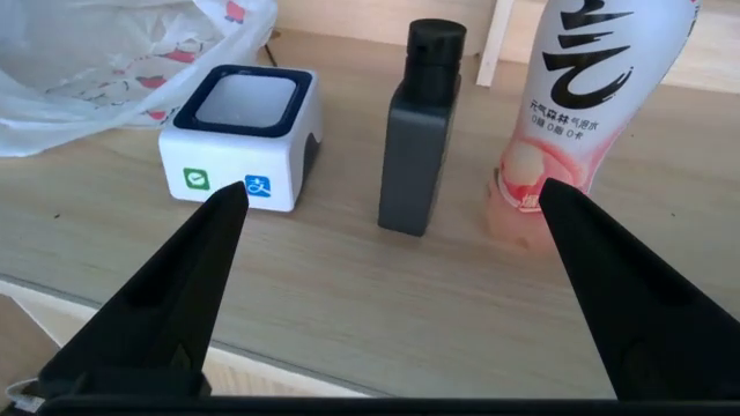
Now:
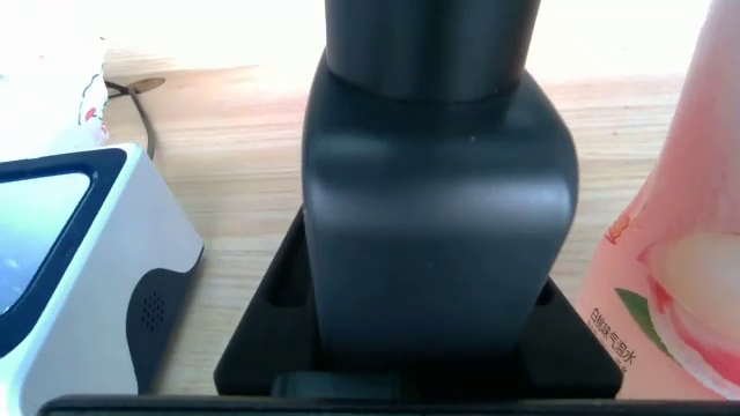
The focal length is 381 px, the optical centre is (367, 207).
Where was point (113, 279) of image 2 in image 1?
[304, 130]
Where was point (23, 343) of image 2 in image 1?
[285, 138]
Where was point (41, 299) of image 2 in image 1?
[286, 126]
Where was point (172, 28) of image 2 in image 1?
out of view
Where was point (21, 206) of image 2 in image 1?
[258, 90]
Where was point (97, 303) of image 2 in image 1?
[301, 136]
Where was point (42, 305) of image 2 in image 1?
[288, 128]
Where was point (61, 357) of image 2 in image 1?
[294, 148]
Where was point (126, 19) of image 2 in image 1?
out of view
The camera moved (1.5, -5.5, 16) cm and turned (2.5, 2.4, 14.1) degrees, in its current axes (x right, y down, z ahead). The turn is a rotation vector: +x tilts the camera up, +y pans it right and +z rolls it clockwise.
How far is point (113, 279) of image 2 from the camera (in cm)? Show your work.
Same point in image 1: (304, 130)
Lens distortion: small
Without the rotation = (304, 130) rotated by (-2.5, -2.4, -14.1) degrees = (273, 166)
Disparity in x = 273 - 113 = 160 px
Pixels from centre = 273 - 367 = -94 px
Depth = (focal length · move right - pixels from centre · move ahead) / disparity = (381 · 1.5 - (-94) · 16) / 160 = (571.5 - (-1504)) / 160 = 2075.5 / 160 = 13.0 cm
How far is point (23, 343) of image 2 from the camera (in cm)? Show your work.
Same point in image 1: (285, 138)
Lens distortion: small
Without the rotation = (285, 138) rotated by (-2.5, -2.4, -14.1) degrees = (256, 178)
Disparity in x = 256 - 23 = 233 px
Pixels from centre = 256 - 367 = -111 px
Depth = (focal length · move right - pixels from centre · move ahead) / disparity = (381 · 1.5 - (-111) · 16) / 233 = (571.5 - (-1776)) / 233 = 2347.5 / 233 = 10.1 cm
